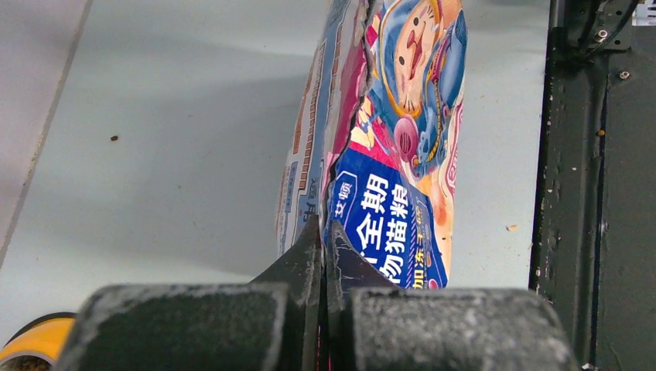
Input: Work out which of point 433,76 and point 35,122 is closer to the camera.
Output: point 433,76
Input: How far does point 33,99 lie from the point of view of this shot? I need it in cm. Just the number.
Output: 51.0
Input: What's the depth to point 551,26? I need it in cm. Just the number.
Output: 42.5
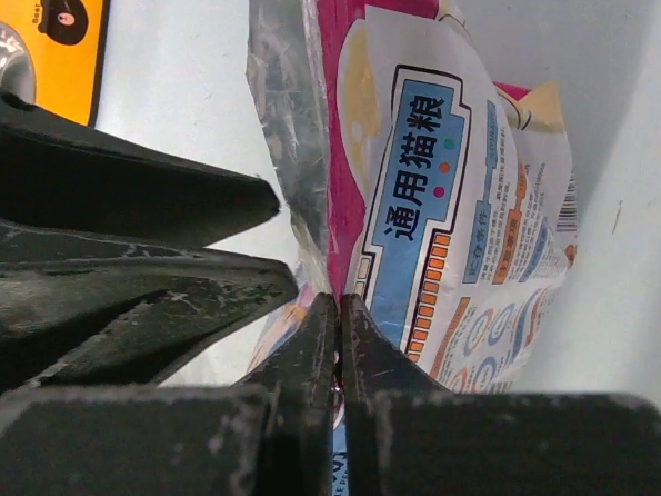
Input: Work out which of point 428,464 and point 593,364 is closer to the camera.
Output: point 428,464
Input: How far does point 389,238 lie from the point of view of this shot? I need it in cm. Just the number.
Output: 15.6
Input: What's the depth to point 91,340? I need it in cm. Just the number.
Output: 11.8
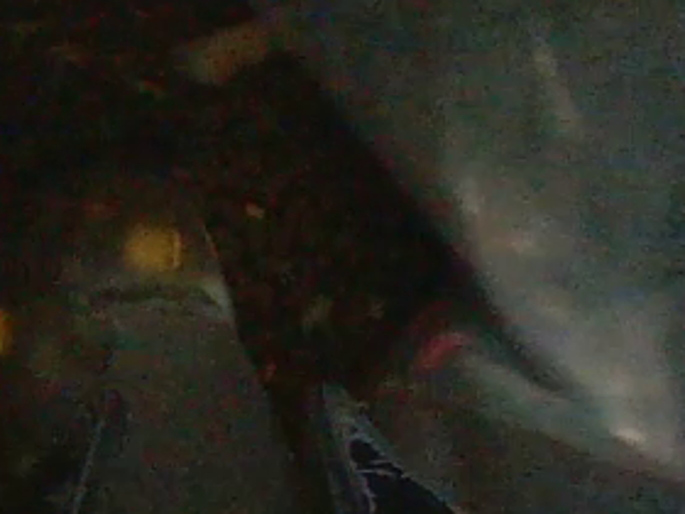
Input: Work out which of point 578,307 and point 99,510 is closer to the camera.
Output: point 99,510
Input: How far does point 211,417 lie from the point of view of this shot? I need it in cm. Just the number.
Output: 13.6
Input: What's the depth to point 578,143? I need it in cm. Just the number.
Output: 17.6
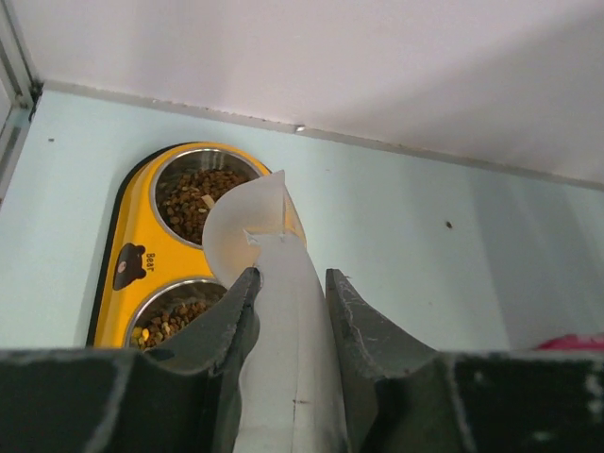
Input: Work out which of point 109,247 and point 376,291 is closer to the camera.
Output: point 109,247
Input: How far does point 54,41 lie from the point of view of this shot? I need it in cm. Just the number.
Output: 48.2
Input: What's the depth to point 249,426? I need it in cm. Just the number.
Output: 9.0
